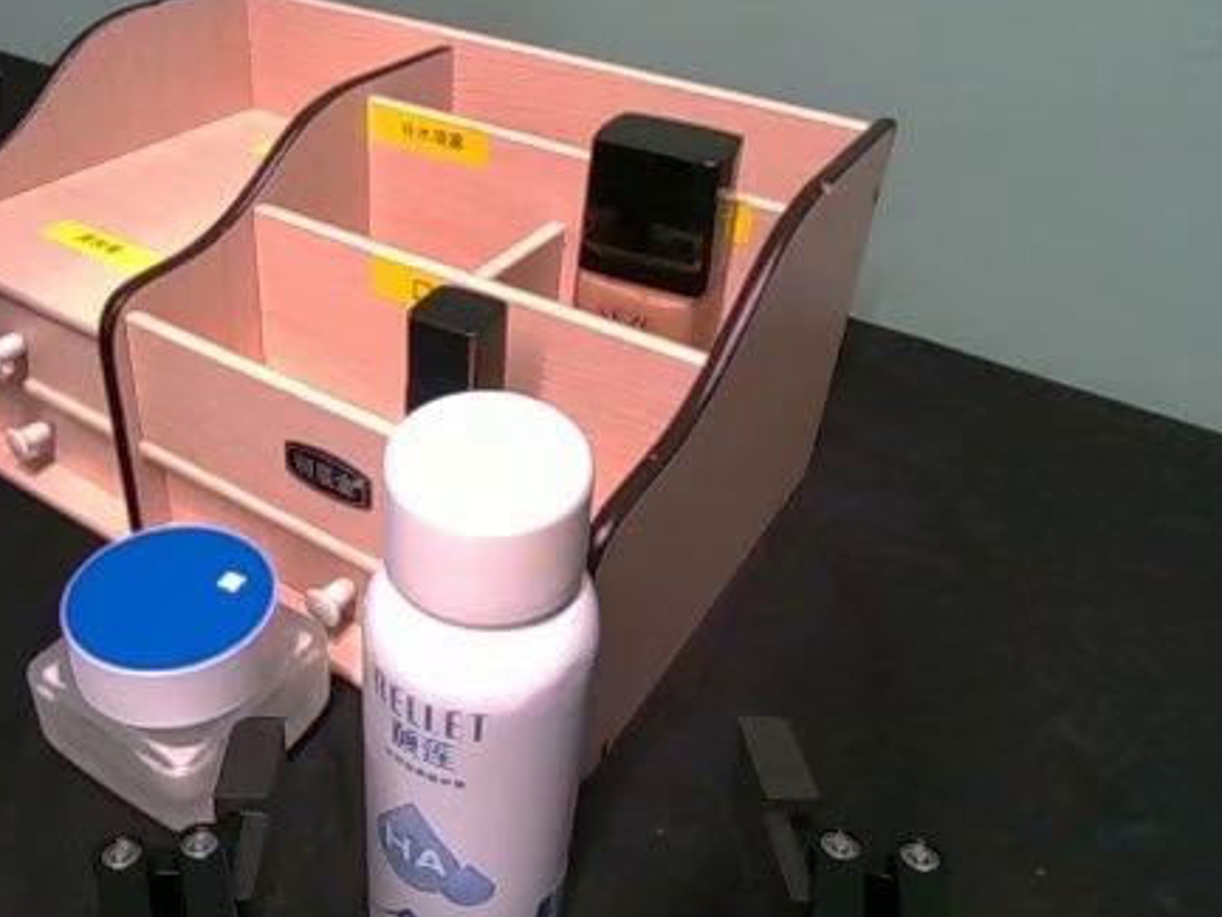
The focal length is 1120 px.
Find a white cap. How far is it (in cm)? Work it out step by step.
Position in the image: (486, 469)
Edge pixels: (488, 390), (488, 624)
Size in the image = 624 - 390 = 234 px
Physical size: about 4.0 cm
Depth = focal length * physical size / size in the image = 1120 * 4.0 / 234 = 19.1 cm
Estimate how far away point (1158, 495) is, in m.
0.415
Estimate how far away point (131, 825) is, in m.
0.285
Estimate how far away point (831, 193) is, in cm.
30.3
